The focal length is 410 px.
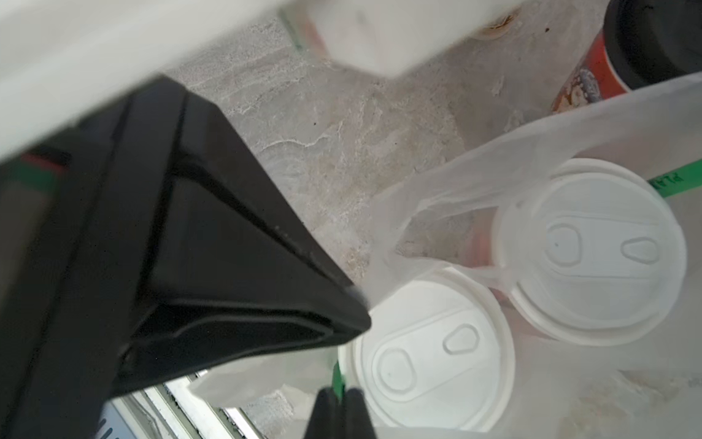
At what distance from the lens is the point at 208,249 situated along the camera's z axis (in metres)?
0.081

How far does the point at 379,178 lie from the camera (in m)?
0.411

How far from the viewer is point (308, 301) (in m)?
0.106

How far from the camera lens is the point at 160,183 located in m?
0.077

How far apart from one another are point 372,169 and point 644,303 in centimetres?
25.5

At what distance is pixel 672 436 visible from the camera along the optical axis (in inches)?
14.01

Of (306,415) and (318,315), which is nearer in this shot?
(318,315)

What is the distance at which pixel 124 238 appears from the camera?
6.6cm

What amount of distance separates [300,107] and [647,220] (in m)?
0.322

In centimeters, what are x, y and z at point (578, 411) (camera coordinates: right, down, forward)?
(19.2, 14.9, 36.6)

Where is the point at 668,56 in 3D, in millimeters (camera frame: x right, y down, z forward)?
(169, -82, 214)

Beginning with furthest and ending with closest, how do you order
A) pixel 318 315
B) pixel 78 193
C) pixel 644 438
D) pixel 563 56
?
pixel 563 56 > pixel 644 438 > pixel 318 315 > pixel 78 193

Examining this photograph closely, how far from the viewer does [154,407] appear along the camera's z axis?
16.23 inches

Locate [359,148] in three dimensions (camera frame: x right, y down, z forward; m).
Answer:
(0.008, -0.069, 0.417)

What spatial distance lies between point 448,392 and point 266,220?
0.509 ft

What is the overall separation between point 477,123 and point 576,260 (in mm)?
224

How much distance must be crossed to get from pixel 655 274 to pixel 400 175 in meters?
0.237

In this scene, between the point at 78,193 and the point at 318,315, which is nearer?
the point at 78,193

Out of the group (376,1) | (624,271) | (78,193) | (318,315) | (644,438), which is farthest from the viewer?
(644,438)

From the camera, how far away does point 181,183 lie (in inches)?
3.16

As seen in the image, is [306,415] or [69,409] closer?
[69,409]

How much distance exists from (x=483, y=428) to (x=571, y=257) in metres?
0.090

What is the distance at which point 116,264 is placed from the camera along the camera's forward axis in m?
0.063
